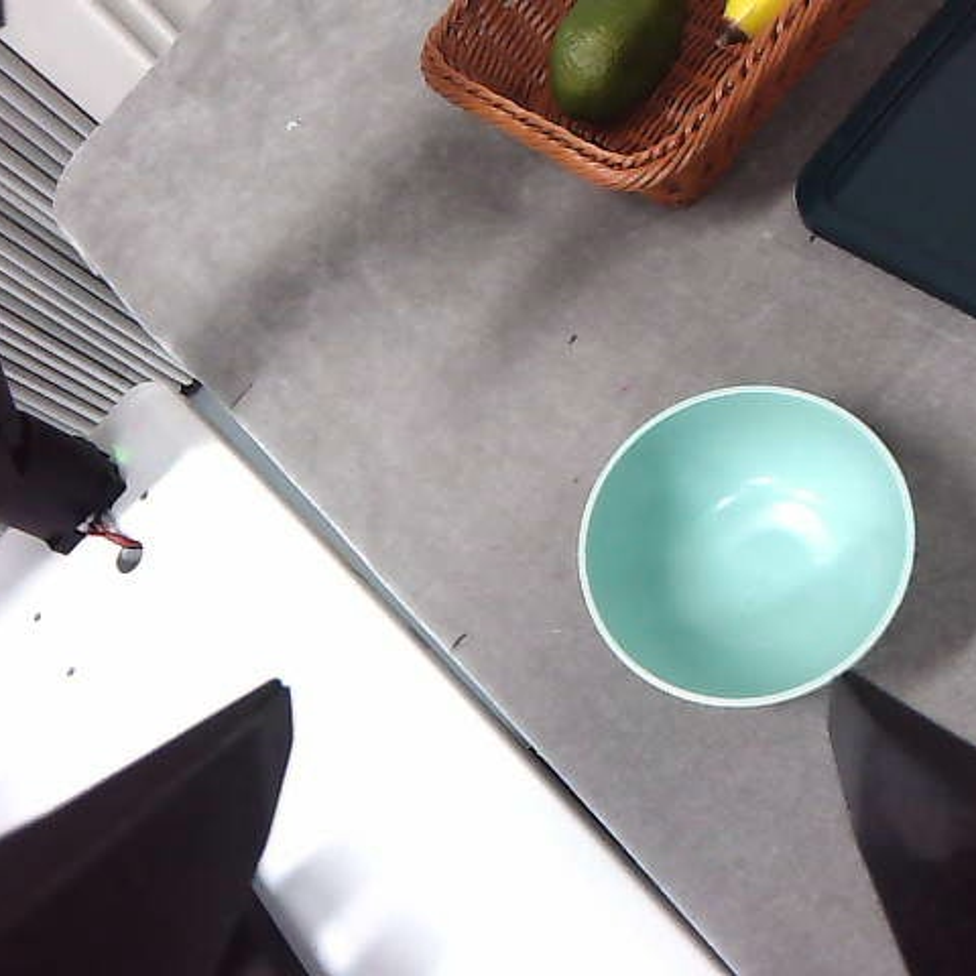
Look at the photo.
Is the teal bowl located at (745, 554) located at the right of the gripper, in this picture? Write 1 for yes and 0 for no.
1

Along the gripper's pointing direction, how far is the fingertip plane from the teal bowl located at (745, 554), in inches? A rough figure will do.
9 in

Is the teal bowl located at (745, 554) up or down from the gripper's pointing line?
down

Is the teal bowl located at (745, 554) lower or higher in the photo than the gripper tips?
higher

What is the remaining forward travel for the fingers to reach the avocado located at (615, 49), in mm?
398 mm

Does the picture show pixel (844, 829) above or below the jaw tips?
below

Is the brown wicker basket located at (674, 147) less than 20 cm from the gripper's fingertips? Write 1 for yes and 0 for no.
0

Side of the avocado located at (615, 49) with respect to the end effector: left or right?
right

